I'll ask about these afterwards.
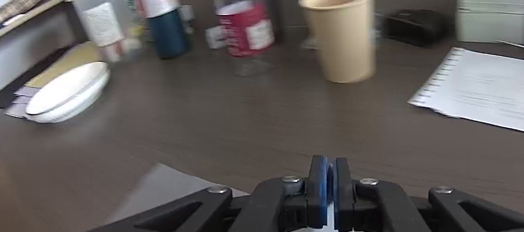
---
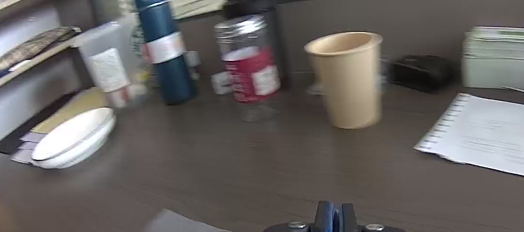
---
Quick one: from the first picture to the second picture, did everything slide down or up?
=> down
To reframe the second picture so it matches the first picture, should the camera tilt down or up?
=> down
